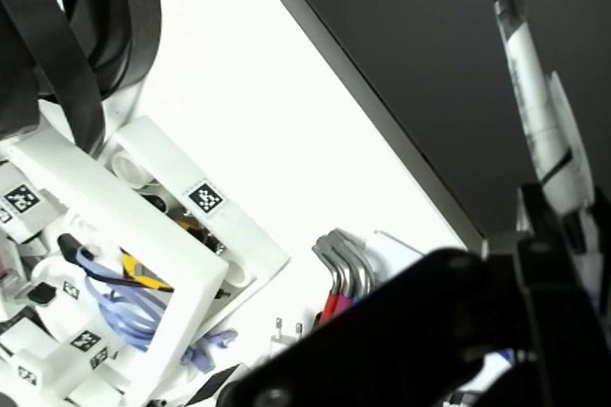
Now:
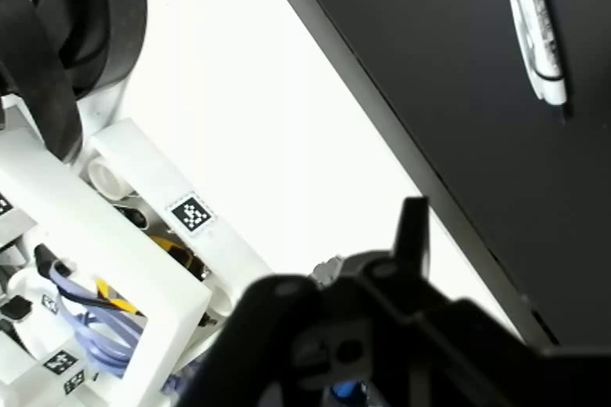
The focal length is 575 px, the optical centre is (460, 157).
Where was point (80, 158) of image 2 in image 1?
[104, 152]
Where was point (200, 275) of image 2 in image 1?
[216, 251]
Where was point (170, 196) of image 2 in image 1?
[186, 183]
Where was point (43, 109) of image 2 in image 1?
[74, 110]
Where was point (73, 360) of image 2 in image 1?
[97, 338]
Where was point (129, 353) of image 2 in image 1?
[153, 326]
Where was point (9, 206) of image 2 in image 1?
[36, 200]
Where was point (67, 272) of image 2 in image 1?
[91, 256]
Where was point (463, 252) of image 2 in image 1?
[446, 220]
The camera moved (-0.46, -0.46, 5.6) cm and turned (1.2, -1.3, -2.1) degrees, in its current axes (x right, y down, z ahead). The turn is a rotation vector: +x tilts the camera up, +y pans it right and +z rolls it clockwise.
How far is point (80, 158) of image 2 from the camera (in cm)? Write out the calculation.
Match in image 1: (104, 152)
Lens distortion: small
With the camera's turn undone = (104, 152) rotated by (-1.2, 1.3, 2.1) degrees = (122, 151)
Shift in x = 122 − 80 = 42 px
Pixels from centre = 122 − 460 = -338 px
Depth = (focal length × move right − pixels from centre × move ahead) ÷ shift = (575 × (-0.46) − (-338) × 5.6) ÷ 42 = (-264.5 − (-1892.8)) ÷ 42 = 1628.3 ÷ 42 = 38.8 cm
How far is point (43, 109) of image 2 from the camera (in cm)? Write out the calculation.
Match in image 1: (74, 110)
Lens distortion: small
With the camera's turn undone = (74, 110) rotated by (-1.2, 1.3, 2.1) degrees = (95, 109)
Shift in x = 95 − 43 = 52 px
Pixels from centre = 95 − 460 = -365 px
Depth = (focal length × move right − pixels from centre × move ahead) ÷ shift = (575 × (-0.46) − (-365) × 5.6) ÷ 52 = (-264.5 − (-2044)) ÷ 52 = 1779.5 ÷ 52 = 34.2 cm
